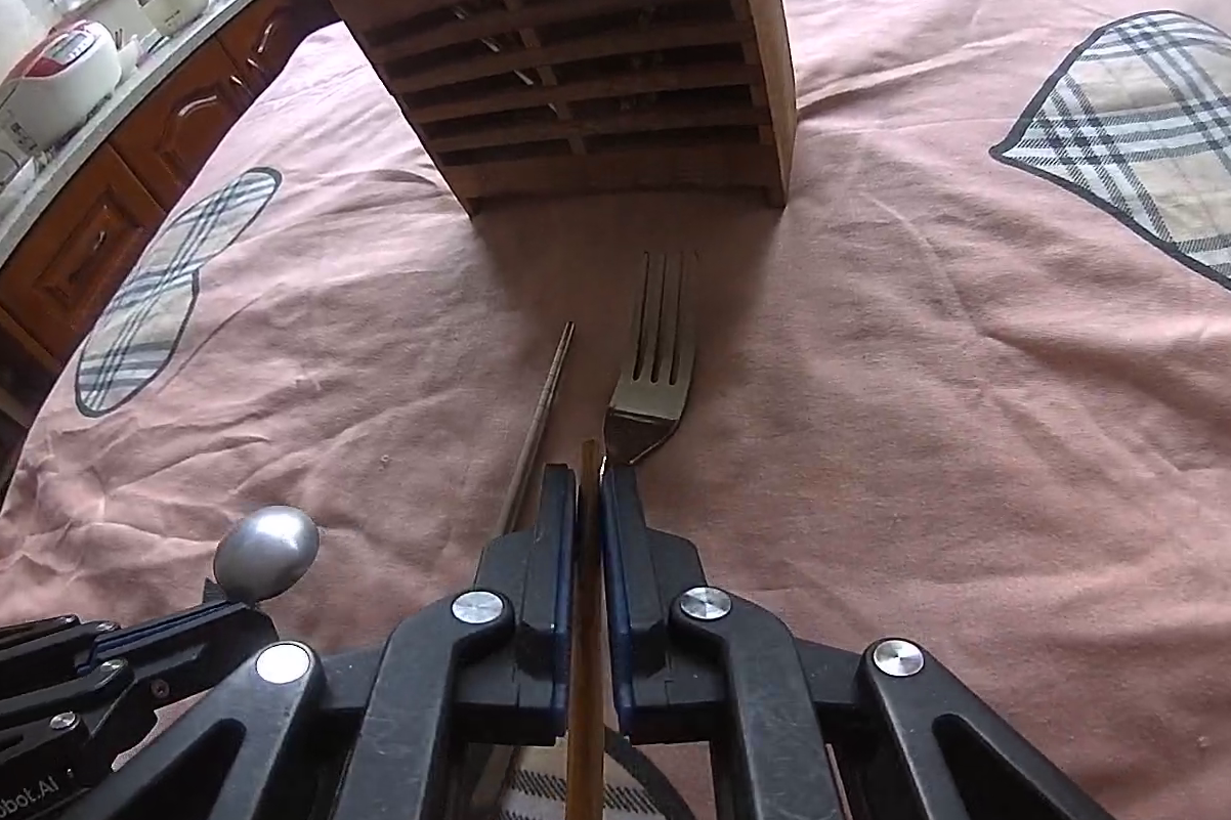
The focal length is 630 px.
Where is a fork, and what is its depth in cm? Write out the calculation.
Location: (654, 365)
Opposite edges: (632, 355), (693, 370)
Size in the image = sqrt((693 - 632)**2 + (370 - 355)**2) = 63 px
Physical size ~ 1.9 cm
Depth = focal length * physical size / size in the image = 630 * 1.9 / 63 = 19.0 cm
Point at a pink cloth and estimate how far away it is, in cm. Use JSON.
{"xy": [977, 437], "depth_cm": 13.3}
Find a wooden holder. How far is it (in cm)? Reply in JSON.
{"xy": [588, 69], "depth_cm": 19.5}
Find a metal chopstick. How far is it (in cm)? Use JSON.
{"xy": [542, 417], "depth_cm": 18.5}
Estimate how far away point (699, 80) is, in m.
0.185
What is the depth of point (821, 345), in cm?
16.9
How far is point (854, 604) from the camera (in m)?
0.121
